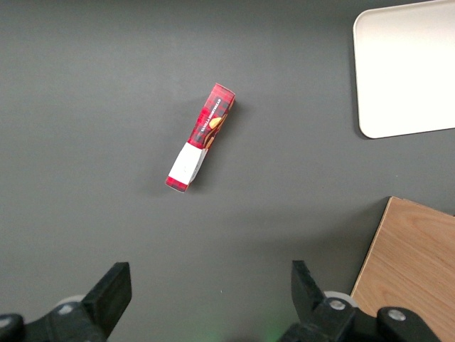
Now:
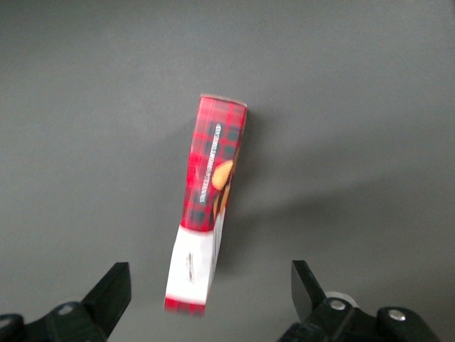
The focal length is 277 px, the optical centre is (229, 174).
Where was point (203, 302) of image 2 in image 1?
[186, 184]
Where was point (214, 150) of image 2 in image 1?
[214, 110]
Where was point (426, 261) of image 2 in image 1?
[308, 211]
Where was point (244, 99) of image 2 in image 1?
[235, 94]
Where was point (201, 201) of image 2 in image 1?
[201, 131]
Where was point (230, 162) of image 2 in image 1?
[220, 118]
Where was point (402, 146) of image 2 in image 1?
[310, 144]
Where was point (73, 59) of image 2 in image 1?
[148, 43]
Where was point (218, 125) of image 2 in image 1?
[219, 99]
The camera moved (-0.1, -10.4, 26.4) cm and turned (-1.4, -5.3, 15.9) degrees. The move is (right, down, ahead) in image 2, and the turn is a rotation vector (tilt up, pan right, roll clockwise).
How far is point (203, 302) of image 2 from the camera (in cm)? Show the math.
Match in image 1: (186, 184)
Lens distortion: small
With the camera's turn undone = (186, 184) rotated by (1.4, 5.3, -15.9) degrees = (215, 185)
Shift in y = 185 − 302 = -117 px
Pixels from centre = 185 − 174 = 11 px
Depth = (focal length × move down − pixels from centre × move ahead) / shift = (277 × (-10.4) − 11 × 26.4) / (-117) = (-2880.8 − 290.4) / (-117) = -3171.2 / (-117) = 27.1 cm
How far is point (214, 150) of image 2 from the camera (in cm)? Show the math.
Match in image 1: (214, 110)
Lens distortion: small
With the camera's turn undone = (214, 110) rotated by (1.4, 5.3, -15.9) degrees = (221, 106)
Shift in y = 106 − 150 = -44 px
Pixels from centre = 106 − 174 = -68 px
Depth = (focal length × move down − pixels from centre × move ahead) / shift = (277 × (-10.4) − (-68) × 26.4) / (-44) = (-2880.8 − (-1795.2)) / (-44) = -1085.6 / (-44) = 24.7 cm
